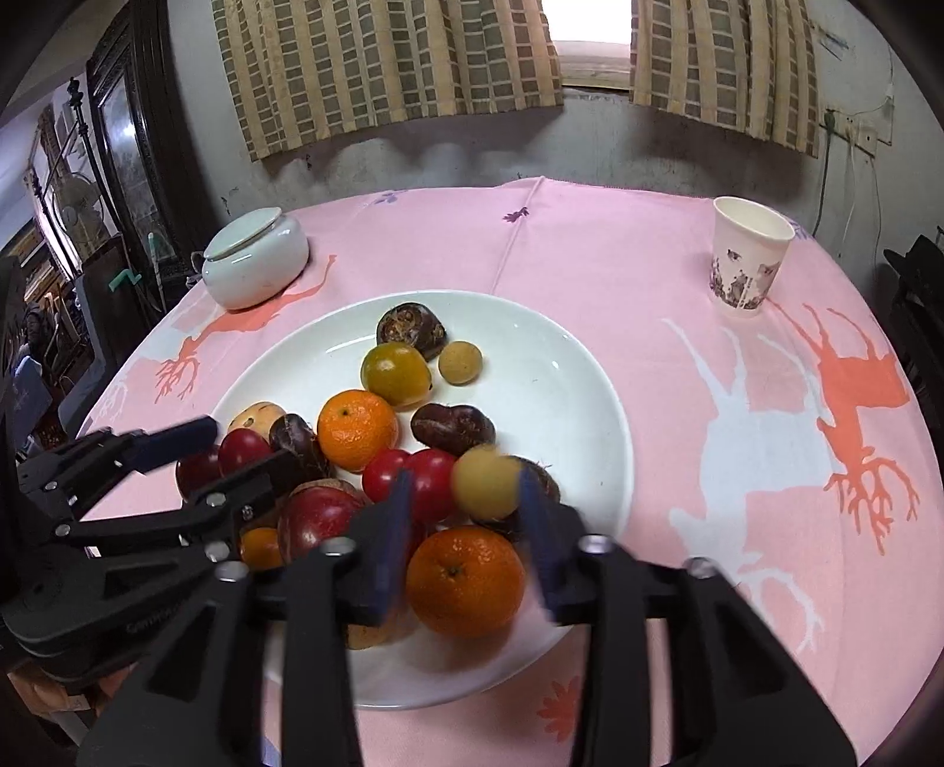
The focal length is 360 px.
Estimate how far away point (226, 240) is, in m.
0.32
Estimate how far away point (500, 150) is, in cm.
78.1
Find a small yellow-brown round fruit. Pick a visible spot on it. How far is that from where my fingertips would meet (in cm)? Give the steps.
Where the fingertips would meet: pixel (470, 485), depth ≈ 12.9 cm
Small yellow-brown round fruit: pixel (460, 360), depth ≈ 21.8 cm
Ahead = object depth - fingertip depth = 21.8 - 12.9 = 8.9 cm
Right of the fingertips ≈ -0.5 cm
Down from the fingertips ≈ -5.1 cm
Total distance = sqrt(ahead^2 + right^2 + down^2) = sqrt(8.9^2 + (-0.5)^2 + (-5.1)^2) = 10.3 cm
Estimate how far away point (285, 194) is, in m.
1.00
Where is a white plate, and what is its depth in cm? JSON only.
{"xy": [548, 397], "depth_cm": 20.8}
